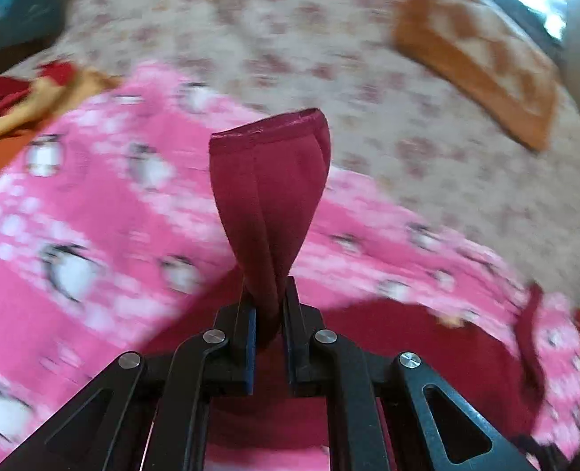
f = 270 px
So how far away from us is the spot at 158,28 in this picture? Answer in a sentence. The camera is 30.5 cm from the spot at 158,28.
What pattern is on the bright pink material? It has a printed pattern of black-and-white penguin-like figures and pale spots.
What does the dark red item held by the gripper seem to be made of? Fabric
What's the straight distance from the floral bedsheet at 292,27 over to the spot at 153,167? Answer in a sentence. It comes to 28.5 cm.
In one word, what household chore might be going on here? Folding
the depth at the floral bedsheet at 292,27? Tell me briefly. About 32.0 cm.
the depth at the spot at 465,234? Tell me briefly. Somewhere near 42.0 cm.
